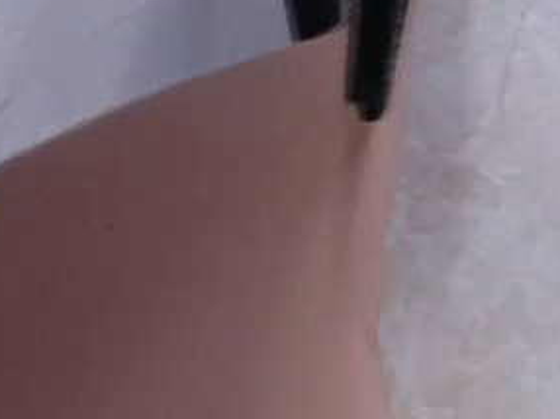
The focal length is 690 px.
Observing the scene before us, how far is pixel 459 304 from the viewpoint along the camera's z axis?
189 millimetres

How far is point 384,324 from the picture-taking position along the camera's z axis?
0.19 meters

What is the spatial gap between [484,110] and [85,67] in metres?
0.19

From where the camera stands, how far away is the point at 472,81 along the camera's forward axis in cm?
23.1

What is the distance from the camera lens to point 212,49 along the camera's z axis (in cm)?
29.2

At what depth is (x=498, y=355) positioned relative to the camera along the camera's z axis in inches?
6.96

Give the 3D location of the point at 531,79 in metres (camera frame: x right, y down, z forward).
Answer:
(0.084, -0.045, 0.222)

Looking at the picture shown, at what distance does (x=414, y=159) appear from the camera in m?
0.22

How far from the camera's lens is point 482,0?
0.25 metres

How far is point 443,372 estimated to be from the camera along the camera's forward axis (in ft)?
0.59

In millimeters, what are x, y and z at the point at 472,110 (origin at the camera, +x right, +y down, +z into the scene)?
(64, -34, 224)

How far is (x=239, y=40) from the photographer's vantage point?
0.29 meters

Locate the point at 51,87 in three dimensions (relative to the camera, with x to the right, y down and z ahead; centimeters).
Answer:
(-11.3, -6.0, 32.5)
